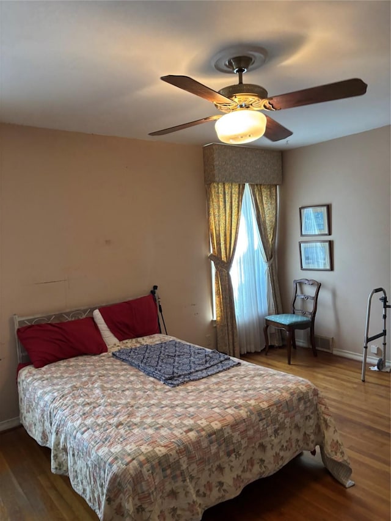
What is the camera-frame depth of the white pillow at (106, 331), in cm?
361.5
